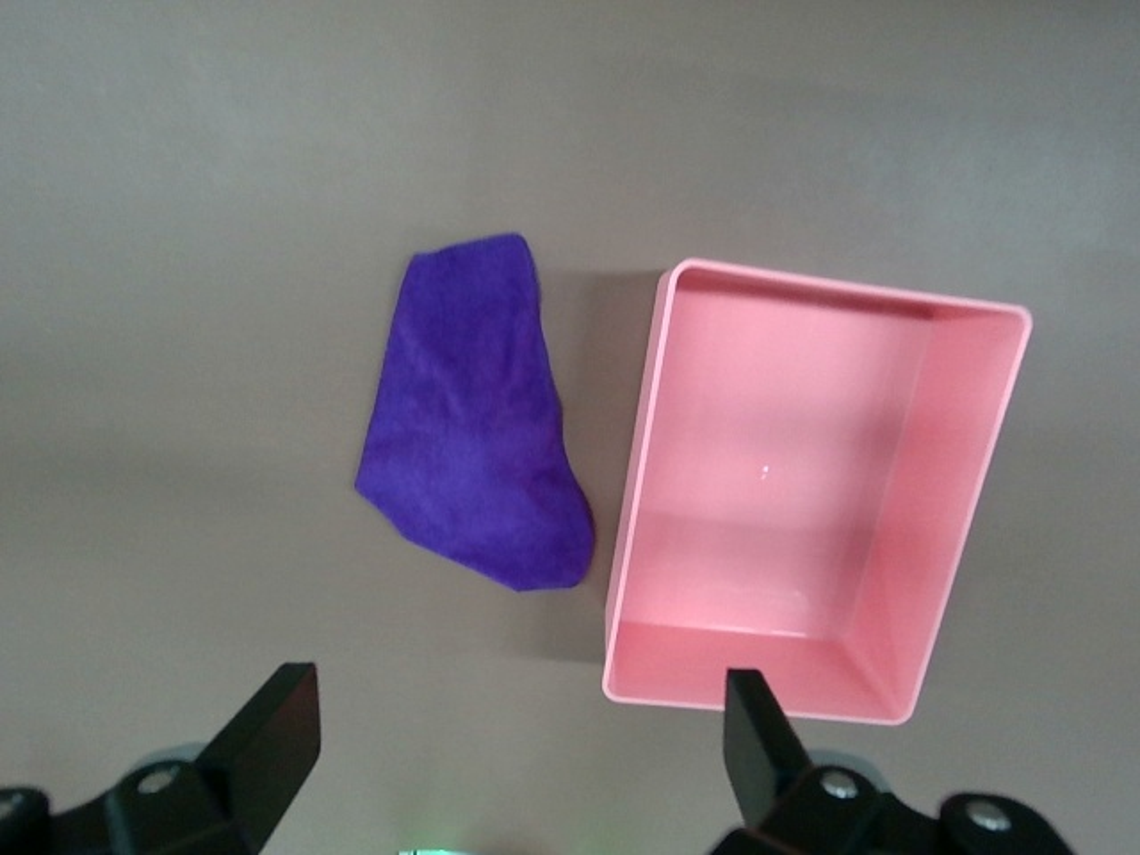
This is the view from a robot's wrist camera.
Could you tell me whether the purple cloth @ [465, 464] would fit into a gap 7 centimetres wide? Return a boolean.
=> false
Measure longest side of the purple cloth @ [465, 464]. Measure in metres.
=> roughly 0.267 metres
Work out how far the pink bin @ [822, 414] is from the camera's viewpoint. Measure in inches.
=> roughly 21.8 inches
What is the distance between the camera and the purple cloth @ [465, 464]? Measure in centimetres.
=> roughly 55.0 centimetres
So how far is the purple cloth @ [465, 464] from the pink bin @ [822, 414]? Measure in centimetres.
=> roughly 28.8 centimetres
